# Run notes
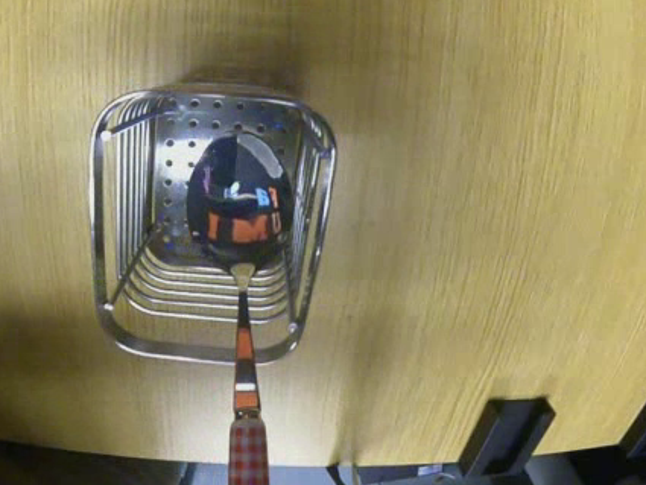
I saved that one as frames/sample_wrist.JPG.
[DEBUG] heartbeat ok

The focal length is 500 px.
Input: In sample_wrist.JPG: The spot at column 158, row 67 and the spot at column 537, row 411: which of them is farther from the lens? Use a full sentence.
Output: Between the spot at column 158, row 67 and the spot at column 537, row 411, the one lying at greater depth is the spot at column 537, row 411.
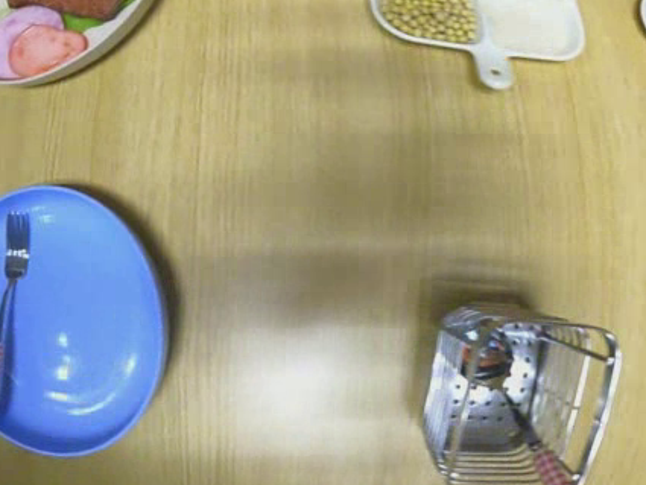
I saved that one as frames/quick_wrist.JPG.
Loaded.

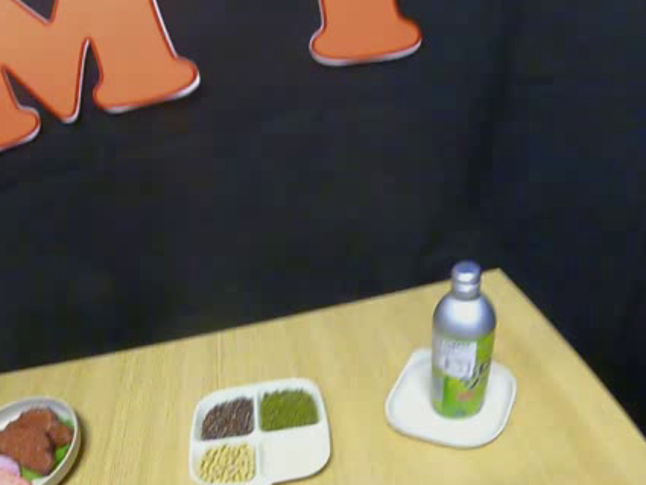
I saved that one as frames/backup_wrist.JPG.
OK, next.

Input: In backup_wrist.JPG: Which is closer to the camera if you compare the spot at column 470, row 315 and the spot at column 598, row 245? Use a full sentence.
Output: Between the spot at column 470, row 315 and the spot at column 598, row 245, the lens is nearest to the spot at column 470, row 315.
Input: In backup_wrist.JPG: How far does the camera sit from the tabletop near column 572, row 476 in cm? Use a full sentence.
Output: As far as I can tell, the tabletop near column 572, row 476 is 39.3 cm from the camera.
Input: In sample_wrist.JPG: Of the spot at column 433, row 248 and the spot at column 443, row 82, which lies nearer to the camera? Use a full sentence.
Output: Comparing how far the spot at column 433, row 248 and the spot at column 443, row 82 are from the camera, the nearer is the spot at column 443, row 82.
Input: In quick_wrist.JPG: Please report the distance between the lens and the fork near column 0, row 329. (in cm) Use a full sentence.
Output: The depth at the fork near column 0, row 329 is 30.9 cm.
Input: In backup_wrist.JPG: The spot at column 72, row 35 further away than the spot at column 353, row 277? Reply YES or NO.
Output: NO.
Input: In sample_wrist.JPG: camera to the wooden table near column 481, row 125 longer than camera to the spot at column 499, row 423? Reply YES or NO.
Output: NO.
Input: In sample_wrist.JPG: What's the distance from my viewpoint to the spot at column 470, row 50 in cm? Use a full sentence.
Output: The depth at the spot at column 470, row 50 is 22.9 cm.
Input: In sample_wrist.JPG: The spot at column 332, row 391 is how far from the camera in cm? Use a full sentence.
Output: The spot at column 332, row 391 appears at a camera distance of 30.7 cm.
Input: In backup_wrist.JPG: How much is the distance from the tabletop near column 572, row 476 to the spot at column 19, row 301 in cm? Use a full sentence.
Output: The segment joining the tabletop near column 572, row 476 and the spot at column 19, row 301 has a length of 88.3 cm.
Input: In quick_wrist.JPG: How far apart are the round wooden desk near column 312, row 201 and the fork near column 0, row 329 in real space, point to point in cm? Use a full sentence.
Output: The distance from the round wooden desk near column 312, row 201 to the fork near column 0, row 329 is 25.2 cm.
